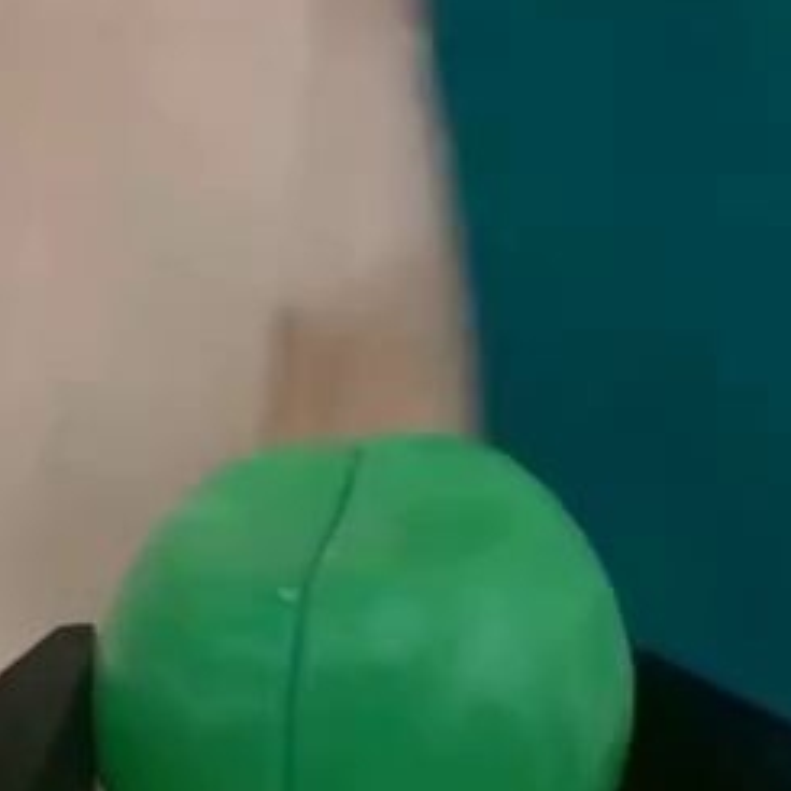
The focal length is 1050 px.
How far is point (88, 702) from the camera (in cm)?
9.0
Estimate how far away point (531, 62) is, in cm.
12.6
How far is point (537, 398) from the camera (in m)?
0.130
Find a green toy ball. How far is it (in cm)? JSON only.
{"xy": [363, 673], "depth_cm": 7.7}
